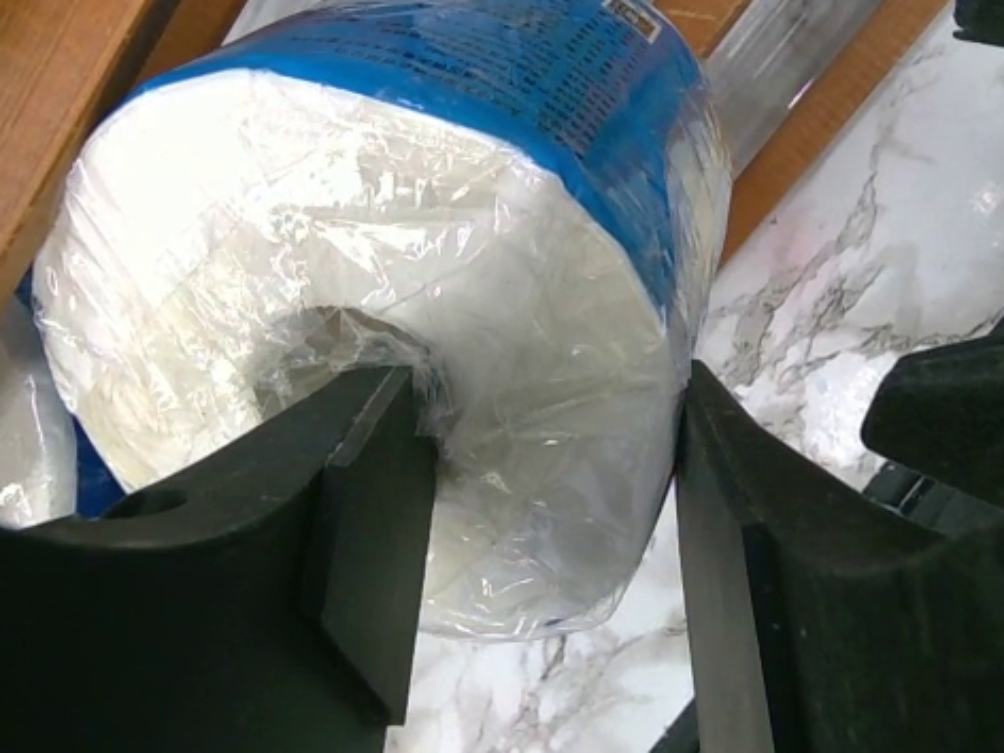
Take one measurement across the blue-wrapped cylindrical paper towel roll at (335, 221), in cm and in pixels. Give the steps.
True size ≈ 8.4 cm
Opposite edges: (114, 117), (681, 384)
Size in pixels = √((681 - 114)² + (384 - 117)²) = 627 px
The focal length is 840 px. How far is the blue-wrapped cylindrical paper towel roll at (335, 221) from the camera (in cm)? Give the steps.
Distance = focal length · true size / size in pixels = 840 · 8.4 / 627 = 11.3 cm
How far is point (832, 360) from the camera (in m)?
0.38
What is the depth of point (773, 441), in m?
0.10
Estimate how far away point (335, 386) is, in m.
0.11
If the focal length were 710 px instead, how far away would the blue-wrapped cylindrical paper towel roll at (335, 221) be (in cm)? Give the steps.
Distance = focal length · true size / size in pixels = 710 · 8.4 / 627 = 9.5 cm
